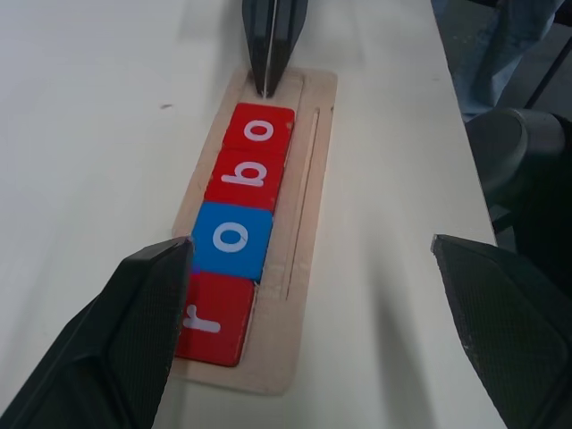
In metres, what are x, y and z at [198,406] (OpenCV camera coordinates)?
(-0.029, 0.063, 0.115)

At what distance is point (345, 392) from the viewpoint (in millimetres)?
122

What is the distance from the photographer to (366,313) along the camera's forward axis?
5.38 inches

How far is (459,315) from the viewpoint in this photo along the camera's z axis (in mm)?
89

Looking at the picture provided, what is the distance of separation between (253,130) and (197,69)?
0.225 feet

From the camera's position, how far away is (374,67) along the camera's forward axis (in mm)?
210

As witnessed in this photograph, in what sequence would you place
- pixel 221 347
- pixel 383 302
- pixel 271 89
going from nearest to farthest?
pixel 221 347 < pixel 383 302 < pixel 271 89

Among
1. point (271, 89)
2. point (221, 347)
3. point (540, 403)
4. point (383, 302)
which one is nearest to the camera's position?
point (540, 403)

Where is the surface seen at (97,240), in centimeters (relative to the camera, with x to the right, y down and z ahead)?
(-8.1, 1.1, 15.0)

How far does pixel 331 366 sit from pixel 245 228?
60mm

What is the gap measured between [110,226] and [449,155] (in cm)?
16.7

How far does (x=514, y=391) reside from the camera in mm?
69

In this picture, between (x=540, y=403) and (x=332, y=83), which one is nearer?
(x=540, y=403)

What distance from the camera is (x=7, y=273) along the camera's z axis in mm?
143

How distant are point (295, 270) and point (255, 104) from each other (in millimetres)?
94

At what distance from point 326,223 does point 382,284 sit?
35 millimetres

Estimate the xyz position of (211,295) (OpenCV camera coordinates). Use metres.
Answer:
(-0.027, 0.028, 0.124)

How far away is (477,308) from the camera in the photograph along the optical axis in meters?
0.08

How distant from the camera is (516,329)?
0.07 m

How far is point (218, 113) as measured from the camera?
0.18 metres

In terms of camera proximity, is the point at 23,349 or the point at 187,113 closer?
the point at 23,349

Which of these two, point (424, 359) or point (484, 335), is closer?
point (484, 335)
